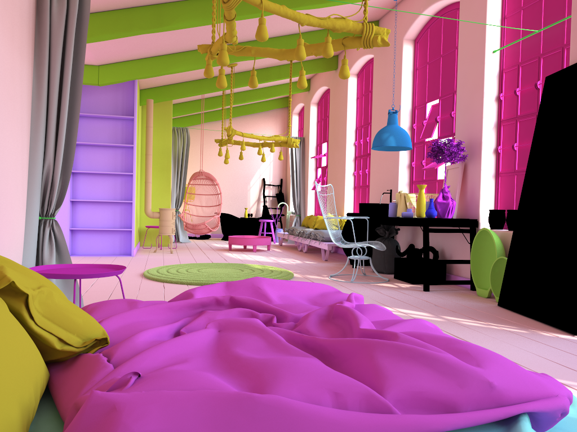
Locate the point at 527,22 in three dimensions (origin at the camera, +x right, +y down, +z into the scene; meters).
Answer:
(2.55, -2.13, 5.33)

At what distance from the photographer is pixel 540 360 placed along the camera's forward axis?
301cm

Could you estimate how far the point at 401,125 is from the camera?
767 centimetres

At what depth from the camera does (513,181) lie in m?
5.49

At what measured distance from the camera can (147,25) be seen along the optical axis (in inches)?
222

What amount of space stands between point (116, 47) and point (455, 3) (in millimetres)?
4591

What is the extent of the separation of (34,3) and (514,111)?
475 centimetres

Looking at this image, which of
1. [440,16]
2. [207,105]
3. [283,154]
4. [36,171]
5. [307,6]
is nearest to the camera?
[36,171]

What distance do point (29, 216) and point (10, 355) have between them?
276 cm

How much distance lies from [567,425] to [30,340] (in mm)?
2076

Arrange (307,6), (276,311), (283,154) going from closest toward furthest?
(276,311) < (307,6) < (283,154)

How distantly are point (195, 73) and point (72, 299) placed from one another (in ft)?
21.0

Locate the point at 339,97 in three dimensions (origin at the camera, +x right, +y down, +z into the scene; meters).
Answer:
(1.05, -2.57, 10.34)

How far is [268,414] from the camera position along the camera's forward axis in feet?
4.03

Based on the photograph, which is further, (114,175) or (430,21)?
(114,175)

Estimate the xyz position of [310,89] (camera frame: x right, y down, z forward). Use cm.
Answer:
(54, -330, 1242)

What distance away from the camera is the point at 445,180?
230 inches

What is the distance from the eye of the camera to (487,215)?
5.74 m

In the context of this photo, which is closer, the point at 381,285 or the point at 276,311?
the point at 276,311

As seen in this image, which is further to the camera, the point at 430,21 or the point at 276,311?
the point at 430,21

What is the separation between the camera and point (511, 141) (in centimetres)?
552

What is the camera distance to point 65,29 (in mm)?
3934

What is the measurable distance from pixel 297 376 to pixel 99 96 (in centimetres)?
812
